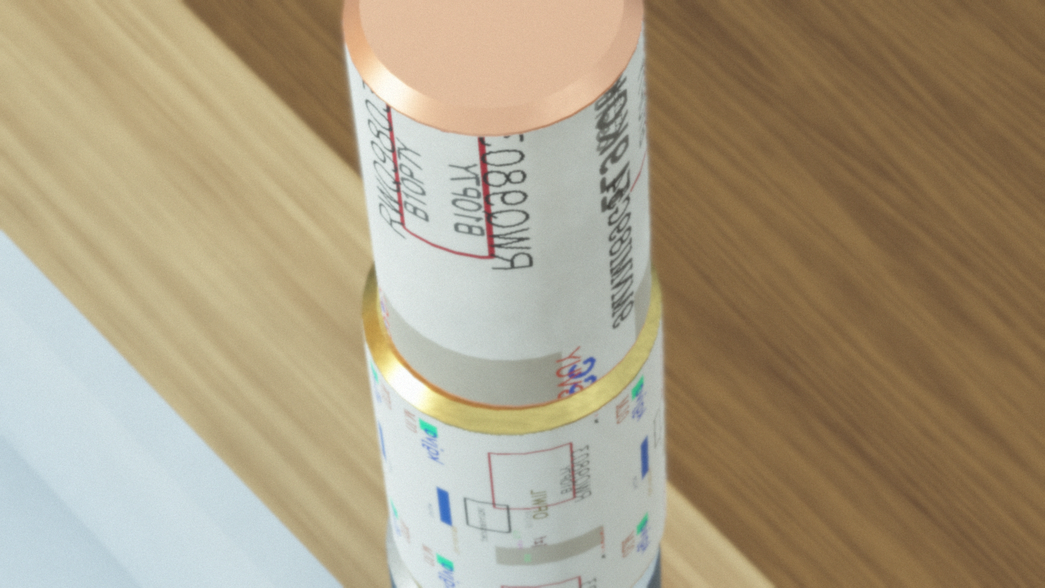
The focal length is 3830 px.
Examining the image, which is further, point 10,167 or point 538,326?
point 10,167

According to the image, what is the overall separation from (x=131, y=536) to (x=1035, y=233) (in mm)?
1227

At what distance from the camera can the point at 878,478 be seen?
221.7 cm

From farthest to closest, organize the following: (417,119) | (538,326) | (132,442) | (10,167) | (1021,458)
(1021,458)
(10,167)
(132,442)
(538,326)
(417,119)

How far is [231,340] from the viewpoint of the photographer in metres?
1.238

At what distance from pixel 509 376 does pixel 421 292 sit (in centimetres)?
3.4

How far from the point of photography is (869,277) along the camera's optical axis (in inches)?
90.25

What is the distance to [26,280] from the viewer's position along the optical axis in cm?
111.0

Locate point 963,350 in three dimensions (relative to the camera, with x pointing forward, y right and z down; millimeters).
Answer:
(2262, 261, 34)

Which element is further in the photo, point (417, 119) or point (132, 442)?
point (132, 442)

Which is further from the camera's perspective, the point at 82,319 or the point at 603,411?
the point at 82,319

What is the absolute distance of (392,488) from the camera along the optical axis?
3.243ft

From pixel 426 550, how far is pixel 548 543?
0.039 m

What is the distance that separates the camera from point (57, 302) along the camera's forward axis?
3.627 feet

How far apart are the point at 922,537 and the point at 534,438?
129.4 centimetres

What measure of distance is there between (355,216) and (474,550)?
0.303 meters

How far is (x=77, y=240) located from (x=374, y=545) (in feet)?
0.506

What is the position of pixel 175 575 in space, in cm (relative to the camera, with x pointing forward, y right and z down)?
(114.1, -10.3, 8.4)

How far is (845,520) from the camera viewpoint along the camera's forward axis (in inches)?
86.75

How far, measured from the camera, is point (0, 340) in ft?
3.746

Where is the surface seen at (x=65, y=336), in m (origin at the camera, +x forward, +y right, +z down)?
(1.099, -0.131, 0.012)

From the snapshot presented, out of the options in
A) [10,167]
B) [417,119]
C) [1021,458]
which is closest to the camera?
[417,119]

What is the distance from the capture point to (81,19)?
1311 millimetres
